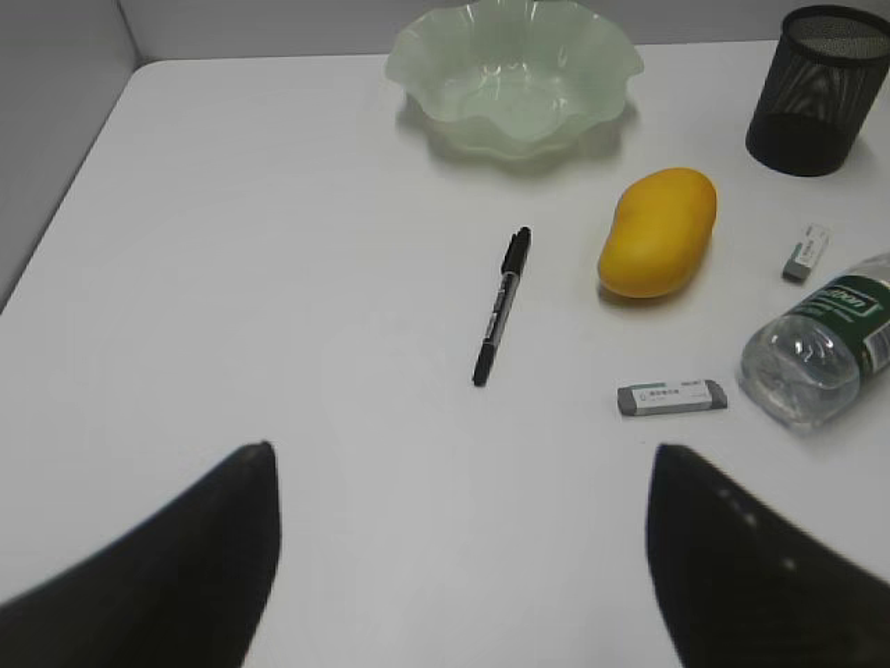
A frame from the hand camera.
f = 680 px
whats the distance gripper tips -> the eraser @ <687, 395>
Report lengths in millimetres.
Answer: 331
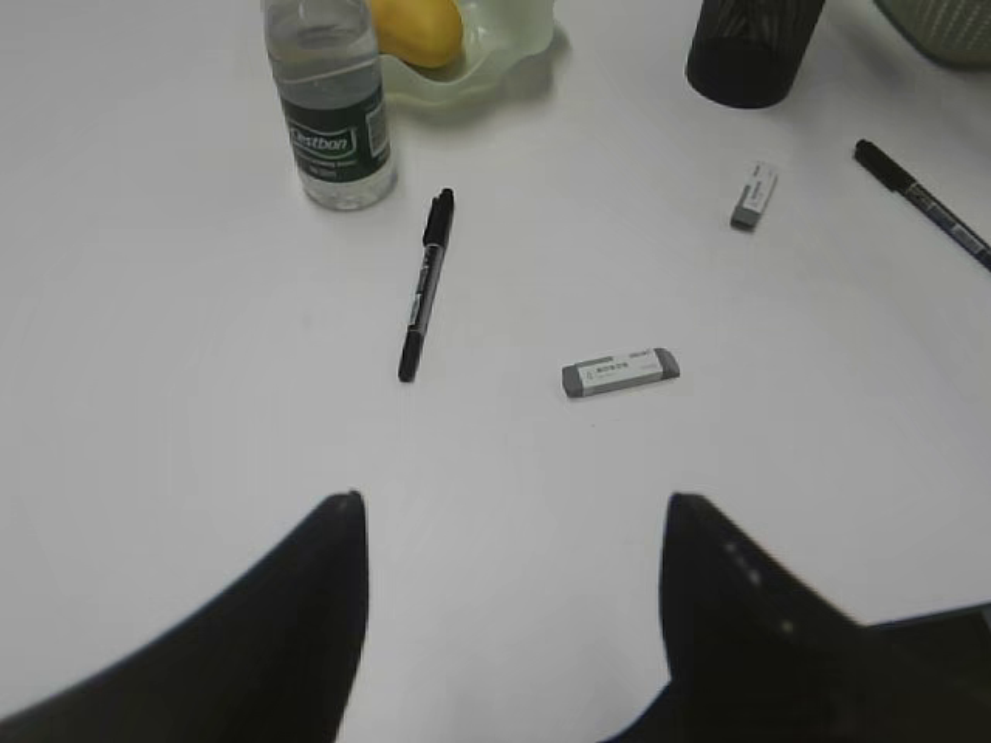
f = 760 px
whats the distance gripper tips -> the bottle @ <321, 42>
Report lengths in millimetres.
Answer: 340
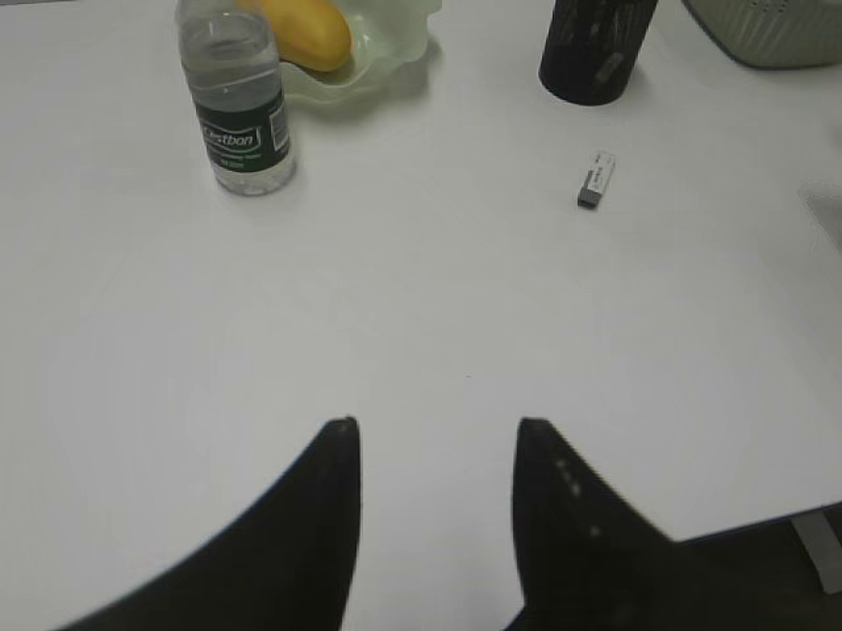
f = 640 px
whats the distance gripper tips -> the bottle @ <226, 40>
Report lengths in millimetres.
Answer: 348
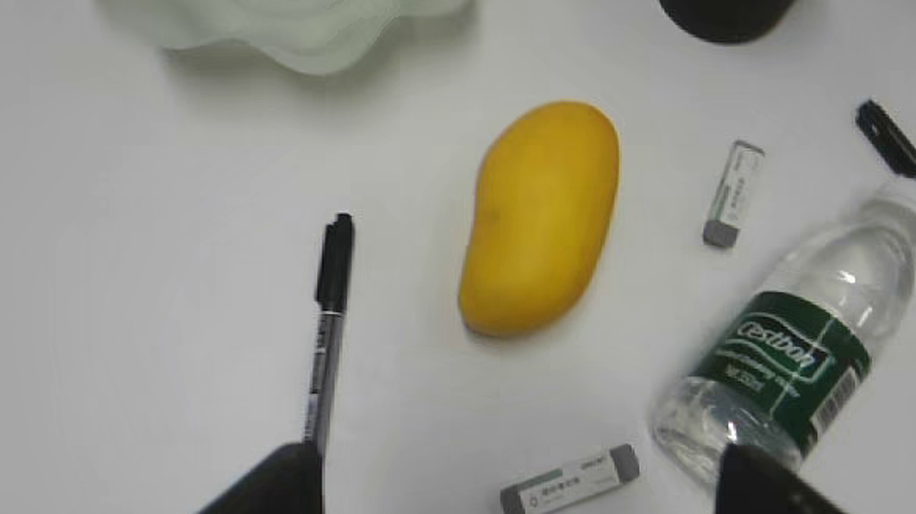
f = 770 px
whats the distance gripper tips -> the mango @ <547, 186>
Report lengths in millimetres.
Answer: 213
